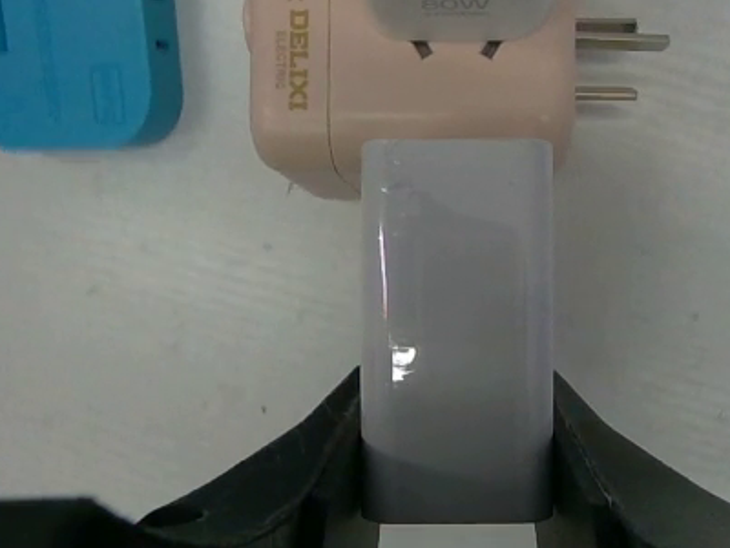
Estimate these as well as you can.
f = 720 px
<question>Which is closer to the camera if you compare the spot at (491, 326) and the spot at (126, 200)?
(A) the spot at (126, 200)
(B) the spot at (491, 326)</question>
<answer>(B)</answer>
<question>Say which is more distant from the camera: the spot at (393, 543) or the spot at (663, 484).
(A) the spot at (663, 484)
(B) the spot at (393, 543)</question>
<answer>(B)</answer>
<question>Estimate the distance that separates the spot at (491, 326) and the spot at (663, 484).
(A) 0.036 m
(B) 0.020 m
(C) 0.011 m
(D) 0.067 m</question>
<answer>(A)</answer>
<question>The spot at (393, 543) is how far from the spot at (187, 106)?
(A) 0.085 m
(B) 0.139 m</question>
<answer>(B)</answer>
